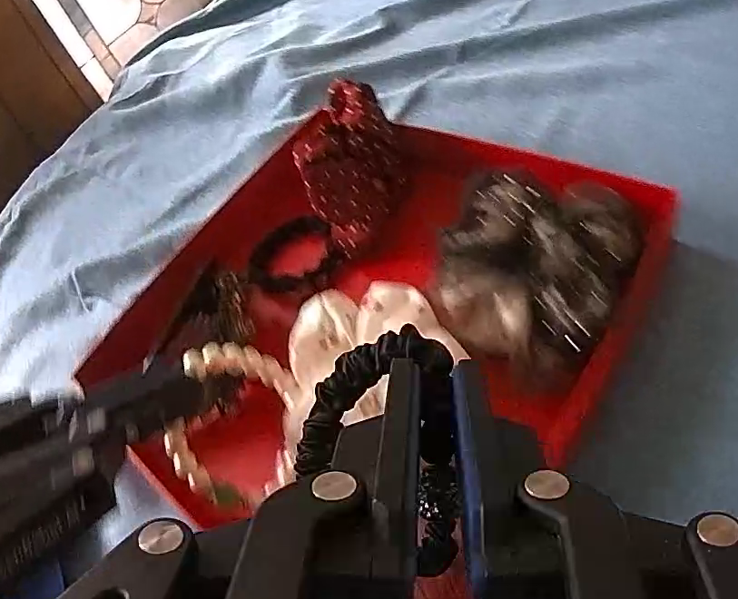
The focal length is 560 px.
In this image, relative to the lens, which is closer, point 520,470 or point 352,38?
point 520,470

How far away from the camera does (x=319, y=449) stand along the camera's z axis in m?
0.138

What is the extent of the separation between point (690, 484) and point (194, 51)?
64.3 centimetres

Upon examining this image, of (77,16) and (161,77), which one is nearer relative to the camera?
(161,77)

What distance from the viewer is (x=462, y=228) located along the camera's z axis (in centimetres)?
24.6

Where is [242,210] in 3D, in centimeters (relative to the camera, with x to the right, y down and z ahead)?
(-7.9, -5.4, 33.8)

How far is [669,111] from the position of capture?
0.959 feet

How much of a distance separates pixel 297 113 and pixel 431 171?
0.153 m

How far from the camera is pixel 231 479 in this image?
0.255 metres

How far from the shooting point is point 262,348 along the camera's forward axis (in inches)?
11.64

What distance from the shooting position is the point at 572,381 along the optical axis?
21.6 centimetres

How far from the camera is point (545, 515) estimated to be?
0.252 ft

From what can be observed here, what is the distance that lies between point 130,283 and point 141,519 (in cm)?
18.1

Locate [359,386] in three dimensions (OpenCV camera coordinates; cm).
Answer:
(-0.2, 2.2, 13.9)

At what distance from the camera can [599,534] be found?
71 millimetres

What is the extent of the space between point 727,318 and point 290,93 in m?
0.360

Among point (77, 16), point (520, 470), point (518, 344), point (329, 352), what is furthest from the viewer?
point (77, 16)
